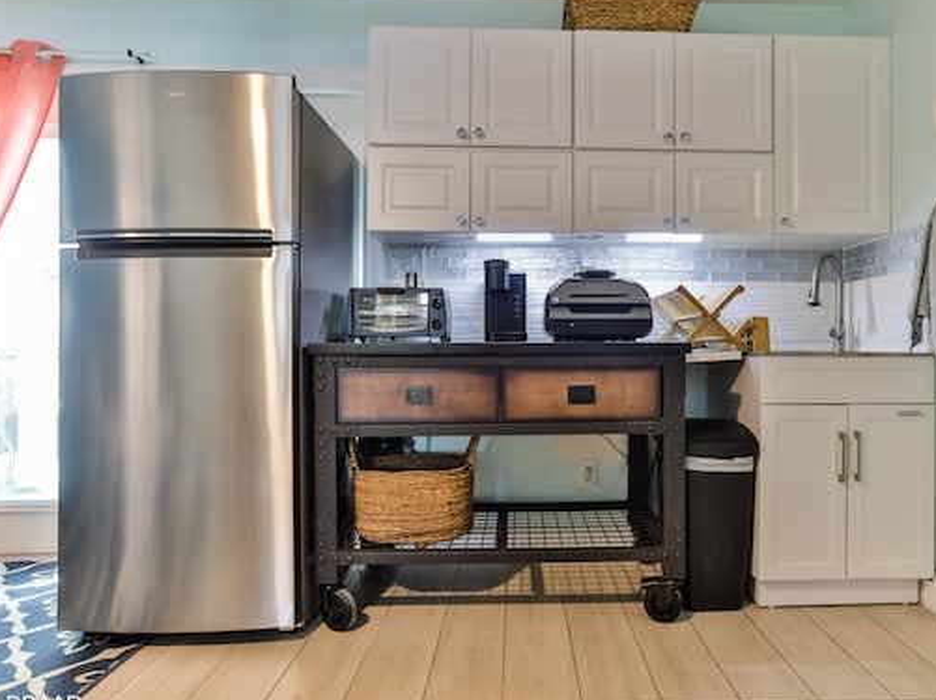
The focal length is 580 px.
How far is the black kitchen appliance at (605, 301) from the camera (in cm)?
212.7
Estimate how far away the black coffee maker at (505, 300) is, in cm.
232.6
